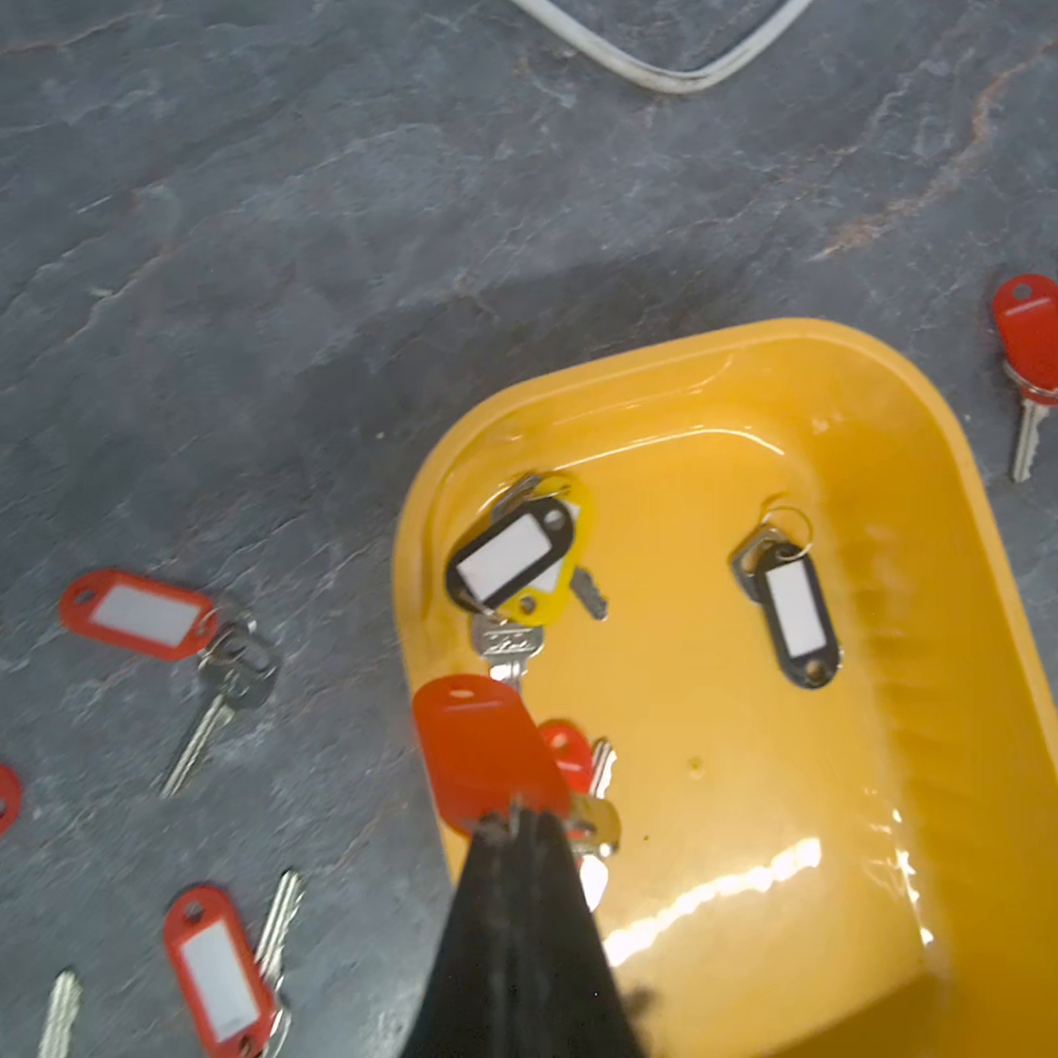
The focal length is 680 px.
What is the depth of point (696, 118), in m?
0.269
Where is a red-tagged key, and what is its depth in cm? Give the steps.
Position in the image: (119, 609)
Endpoints: (65, 594), (216, 636)
Span in pixels = √((216 − 65)² + (636 − 594)²) = 157 px
Real span ≈ 5.1 cm
Depth = focal length × real span ÷ span in pixels = 680 × 5.1 ÷ 157 = 22.1 cm
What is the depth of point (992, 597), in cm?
19.1
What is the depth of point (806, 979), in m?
0.229
